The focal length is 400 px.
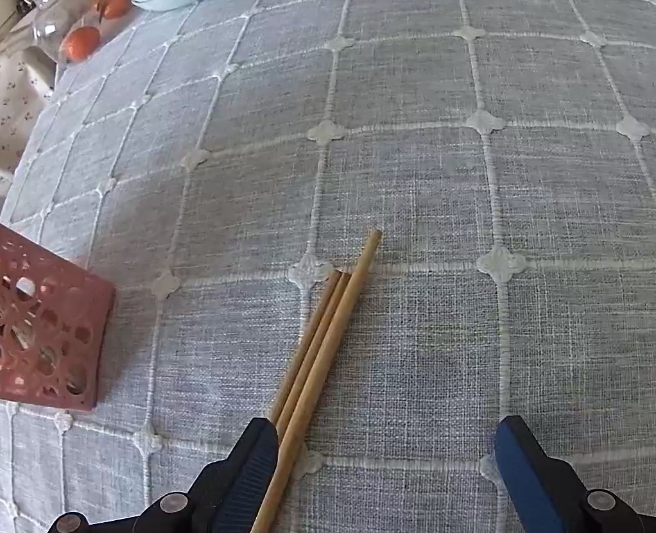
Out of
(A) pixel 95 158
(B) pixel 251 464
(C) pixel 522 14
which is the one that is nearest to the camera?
(B) pixel 251 464

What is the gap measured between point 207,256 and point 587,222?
0.519 ft

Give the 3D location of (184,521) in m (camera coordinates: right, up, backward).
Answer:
(-0.033, -0.052, -0.067)

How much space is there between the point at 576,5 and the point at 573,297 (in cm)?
19.8

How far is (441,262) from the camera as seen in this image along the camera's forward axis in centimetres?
13.8

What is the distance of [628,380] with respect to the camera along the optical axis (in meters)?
0.101

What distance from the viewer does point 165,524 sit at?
6.5cm

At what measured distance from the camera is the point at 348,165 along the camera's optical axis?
0.167 meters

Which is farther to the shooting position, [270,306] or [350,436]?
[270,306]

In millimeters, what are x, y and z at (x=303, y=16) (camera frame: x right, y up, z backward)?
(-22, 167, -226)

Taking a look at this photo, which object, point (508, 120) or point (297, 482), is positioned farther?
point (508, 120)

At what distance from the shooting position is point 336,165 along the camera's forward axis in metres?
0.169

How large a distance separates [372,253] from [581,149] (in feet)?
0.331

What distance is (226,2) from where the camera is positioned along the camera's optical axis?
0.885ft

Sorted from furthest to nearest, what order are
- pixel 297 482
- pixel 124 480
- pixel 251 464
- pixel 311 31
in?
pixel 311 31 > pixel 124 480 > pixel 297 482 > pixel 251 464

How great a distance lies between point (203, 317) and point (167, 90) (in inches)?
6.77

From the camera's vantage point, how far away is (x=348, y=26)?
0.682 feet

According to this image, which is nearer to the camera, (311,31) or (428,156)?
(428,156)

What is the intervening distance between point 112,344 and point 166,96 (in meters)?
0.162

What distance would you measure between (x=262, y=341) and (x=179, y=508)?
0.269ft

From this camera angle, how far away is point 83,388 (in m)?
0.161

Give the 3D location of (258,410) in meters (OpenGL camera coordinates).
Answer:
(-0.027, -0.052, -0.139)

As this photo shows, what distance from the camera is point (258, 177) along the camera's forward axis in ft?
0.590
